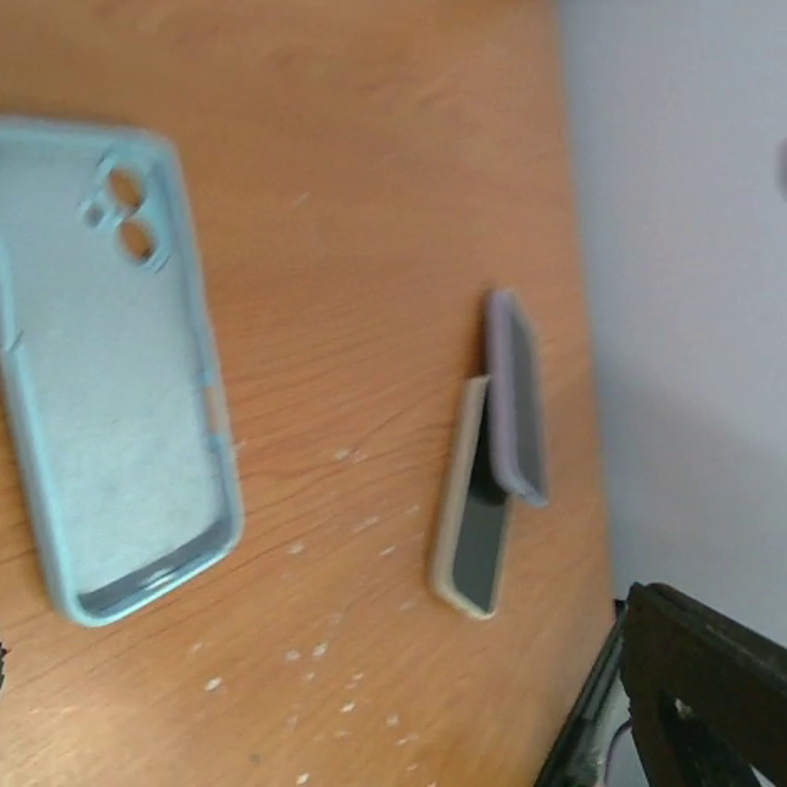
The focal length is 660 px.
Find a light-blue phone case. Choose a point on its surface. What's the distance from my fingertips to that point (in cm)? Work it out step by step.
Where the fingertips would meet: at (306, 626), depth: about 9.5 cm
Light-blue phone case: at (93, 367), depth: about 21.2 cm
Forward = object depth - fingertip depth = 21.2 - 9.5 = 11.7 cm
Right of the fingertips: about -6.7 cm
Down from the fingertips: about -4.1 cm
Distance = sqrt(forward^2 + right^2 + down^2) = sqrt(11.7^2 + (-6.7)^2 + (-4.1)^2) = 14.1 cm
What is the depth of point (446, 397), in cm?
42.4
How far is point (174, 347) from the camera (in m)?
0.239
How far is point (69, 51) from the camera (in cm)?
21.5
